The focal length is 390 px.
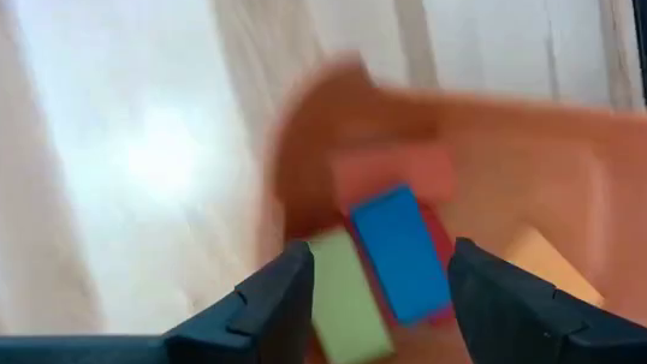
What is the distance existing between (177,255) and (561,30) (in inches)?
9.54

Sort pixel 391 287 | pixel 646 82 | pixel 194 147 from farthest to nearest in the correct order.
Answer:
pixel 646 82 > pixel 194 147 > pixel 391 287

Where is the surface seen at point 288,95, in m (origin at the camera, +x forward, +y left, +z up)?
(0.199, 0.017, 0.043)

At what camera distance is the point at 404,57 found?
0.20 m

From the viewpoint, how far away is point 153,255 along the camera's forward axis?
0.19 m

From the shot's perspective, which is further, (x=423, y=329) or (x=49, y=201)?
(x=423, y=329)

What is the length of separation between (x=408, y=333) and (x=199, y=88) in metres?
0.17

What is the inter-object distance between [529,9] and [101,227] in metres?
0.25

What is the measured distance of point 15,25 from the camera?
180 mm

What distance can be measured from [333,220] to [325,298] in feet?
0.14

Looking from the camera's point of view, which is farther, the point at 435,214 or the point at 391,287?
the point at 435,214

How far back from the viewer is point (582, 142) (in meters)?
0.21

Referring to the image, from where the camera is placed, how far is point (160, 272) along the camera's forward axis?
7.59 inches

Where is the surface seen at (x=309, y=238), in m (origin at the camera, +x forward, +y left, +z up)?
(0.194, 0.007, -0.028)

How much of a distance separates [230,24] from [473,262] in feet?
0.53

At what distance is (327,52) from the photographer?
0.655ft

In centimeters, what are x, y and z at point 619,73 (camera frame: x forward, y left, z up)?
(22.2, -17.6, 6.4)

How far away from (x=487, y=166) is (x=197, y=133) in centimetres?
15.3

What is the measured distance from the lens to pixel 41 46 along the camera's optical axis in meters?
0.18

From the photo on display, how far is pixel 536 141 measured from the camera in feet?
0.70

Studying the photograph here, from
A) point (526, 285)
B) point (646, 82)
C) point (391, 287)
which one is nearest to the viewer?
point (526, 285)

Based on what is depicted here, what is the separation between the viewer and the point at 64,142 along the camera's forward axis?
184 millimetres

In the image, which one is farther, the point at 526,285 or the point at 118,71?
the point at 118,71
